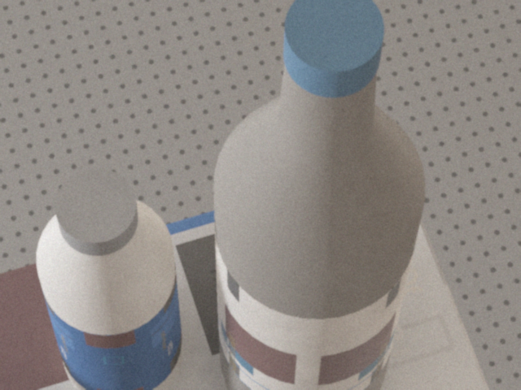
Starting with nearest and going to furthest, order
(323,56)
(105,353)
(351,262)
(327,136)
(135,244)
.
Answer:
(323,56), (327,136), (351,262), (135,244), (105,353)

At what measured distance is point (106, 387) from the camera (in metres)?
0.78

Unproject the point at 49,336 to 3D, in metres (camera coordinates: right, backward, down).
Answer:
(-0.096, -0.820, 0.064)

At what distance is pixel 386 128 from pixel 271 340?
120mm

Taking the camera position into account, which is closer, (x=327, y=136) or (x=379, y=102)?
(x=327, y=136)

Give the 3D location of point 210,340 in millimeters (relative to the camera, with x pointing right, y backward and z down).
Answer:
(-23, -820, 66)

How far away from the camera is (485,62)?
192.8 centimetres

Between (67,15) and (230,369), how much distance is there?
1.22 metres

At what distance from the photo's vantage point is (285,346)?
2.287ft

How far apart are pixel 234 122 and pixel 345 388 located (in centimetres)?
115.9

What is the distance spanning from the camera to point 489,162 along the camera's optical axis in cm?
188.0

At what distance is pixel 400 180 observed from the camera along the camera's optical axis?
624 millimetres

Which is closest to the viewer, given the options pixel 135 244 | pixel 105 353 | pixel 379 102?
pixel 135 244

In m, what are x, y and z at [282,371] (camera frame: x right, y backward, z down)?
(0.009, -0.726, 0.071)

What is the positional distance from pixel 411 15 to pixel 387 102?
0.358 feet

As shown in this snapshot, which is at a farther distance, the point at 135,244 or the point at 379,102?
the point at 379,102

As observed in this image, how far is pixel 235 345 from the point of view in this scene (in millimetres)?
738

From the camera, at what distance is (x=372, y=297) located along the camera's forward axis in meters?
0.66

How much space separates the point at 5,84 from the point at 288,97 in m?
1.38

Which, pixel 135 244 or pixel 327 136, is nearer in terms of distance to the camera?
pixel 327 136

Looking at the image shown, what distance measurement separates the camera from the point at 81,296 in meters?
0.69

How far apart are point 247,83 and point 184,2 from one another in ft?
0.39

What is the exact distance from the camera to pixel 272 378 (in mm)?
738
